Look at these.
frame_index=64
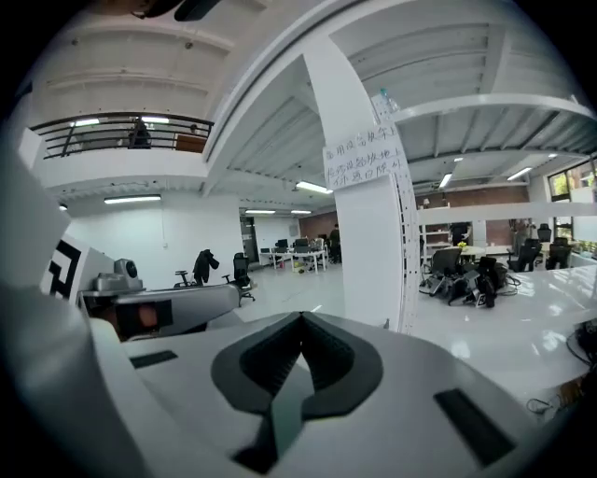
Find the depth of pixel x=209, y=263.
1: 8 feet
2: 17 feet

1: 8 feet

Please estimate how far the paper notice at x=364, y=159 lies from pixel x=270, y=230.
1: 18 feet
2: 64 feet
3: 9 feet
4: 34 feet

1: 18 feet

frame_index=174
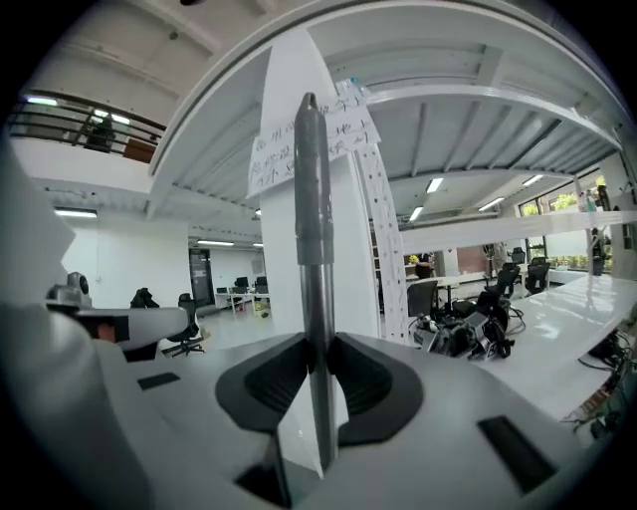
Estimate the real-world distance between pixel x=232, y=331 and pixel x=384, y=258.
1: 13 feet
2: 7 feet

1: 13 feet

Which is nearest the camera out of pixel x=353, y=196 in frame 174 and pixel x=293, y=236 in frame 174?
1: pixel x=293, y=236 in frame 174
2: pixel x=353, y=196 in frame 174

2: pixel x=353, y=196 in frame 174

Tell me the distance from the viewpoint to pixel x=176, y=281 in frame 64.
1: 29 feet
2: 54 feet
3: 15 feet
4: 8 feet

4: 8 feet

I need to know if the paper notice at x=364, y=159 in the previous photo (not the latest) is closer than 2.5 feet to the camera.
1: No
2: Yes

2: Yes

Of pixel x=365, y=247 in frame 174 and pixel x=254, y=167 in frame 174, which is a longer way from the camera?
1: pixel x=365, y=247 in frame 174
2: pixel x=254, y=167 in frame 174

2: pixel x=254, y=167 in frame 174

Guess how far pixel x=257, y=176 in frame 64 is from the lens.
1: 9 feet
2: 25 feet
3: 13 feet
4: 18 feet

1: 9 feet

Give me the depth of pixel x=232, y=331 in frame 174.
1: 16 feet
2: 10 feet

2: 10 feet

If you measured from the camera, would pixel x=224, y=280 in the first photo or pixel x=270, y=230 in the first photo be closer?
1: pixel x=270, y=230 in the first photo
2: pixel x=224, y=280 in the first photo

2: pixel x=224, y=280 in the first photo

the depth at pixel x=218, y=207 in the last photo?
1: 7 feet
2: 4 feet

1: 7 feet

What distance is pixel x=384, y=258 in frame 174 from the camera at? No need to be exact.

1 foot

